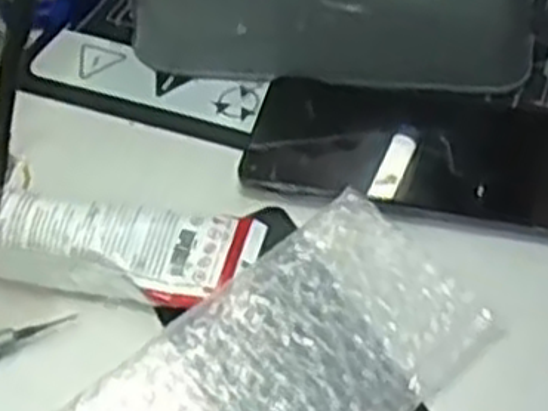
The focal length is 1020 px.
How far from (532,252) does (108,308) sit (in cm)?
18.3

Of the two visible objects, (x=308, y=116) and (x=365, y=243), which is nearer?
(x=365, y=243)

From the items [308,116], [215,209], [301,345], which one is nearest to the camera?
[301,345]

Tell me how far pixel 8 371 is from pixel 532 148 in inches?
10.56

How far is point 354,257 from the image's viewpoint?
1.393ft

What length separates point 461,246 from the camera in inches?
17.59

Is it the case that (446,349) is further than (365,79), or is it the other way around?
(365,79)

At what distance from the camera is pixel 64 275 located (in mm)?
437

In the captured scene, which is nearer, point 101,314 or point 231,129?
point 101,314

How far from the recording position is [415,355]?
0.406 meters

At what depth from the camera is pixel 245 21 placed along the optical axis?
0.521 metres

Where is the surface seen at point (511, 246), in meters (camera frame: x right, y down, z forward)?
(0.105, 0.018, 0.447)

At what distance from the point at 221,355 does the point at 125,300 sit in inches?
2.37

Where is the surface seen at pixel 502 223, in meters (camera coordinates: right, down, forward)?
(0.102, 0.008, 0.451)

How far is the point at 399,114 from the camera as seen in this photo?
1.727 feet

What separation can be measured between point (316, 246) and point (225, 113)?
0.380 feet

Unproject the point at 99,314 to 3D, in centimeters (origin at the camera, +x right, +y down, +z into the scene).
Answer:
(-7.2, 4.5, 43.5)

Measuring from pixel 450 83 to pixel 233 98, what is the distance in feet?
0.366

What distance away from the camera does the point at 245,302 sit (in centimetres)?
41.0

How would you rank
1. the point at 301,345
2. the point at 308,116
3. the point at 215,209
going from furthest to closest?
the point at 308,116 → the point at 215,209 → the point at 301,345

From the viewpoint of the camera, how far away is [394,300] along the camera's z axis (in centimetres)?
41.6

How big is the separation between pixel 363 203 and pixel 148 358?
4.48 inches

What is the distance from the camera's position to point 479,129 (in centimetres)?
51.4
